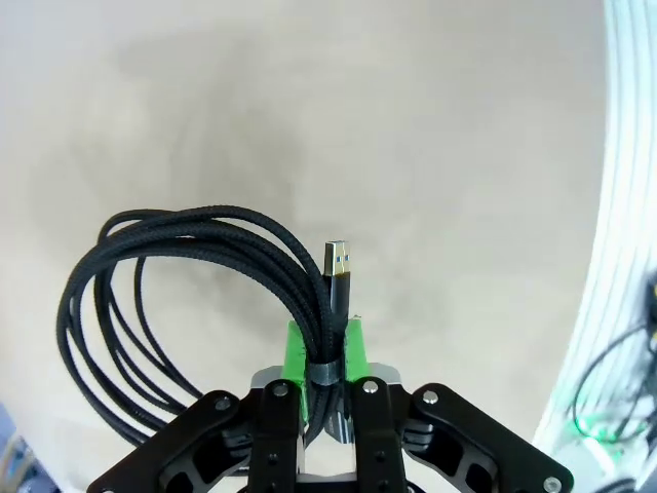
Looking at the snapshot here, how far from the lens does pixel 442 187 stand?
198 millimetres

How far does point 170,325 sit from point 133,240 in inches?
5.33

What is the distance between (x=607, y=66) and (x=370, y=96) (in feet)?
0.507

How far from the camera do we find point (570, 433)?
17.73 inches

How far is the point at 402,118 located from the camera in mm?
185

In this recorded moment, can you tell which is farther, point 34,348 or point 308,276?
point 34,348

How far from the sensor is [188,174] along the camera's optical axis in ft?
0.660

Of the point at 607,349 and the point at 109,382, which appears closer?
the point at 109,382

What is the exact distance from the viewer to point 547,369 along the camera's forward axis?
0.241m

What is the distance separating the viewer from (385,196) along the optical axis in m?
0.201

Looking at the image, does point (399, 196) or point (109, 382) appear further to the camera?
point (399, 196)

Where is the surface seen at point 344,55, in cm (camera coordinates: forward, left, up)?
(17.4, -0.9, 10.1)

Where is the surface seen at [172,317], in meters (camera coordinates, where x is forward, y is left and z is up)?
(0.238, 0.106, -0.045)

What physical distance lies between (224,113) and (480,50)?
143mm

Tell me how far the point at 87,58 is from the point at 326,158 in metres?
0.166

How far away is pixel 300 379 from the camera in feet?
0.367

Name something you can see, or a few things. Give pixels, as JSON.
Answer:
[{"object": "coiled cable", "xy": [155, 298]}]

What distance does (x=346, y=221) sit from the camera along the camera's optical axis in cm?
20.7
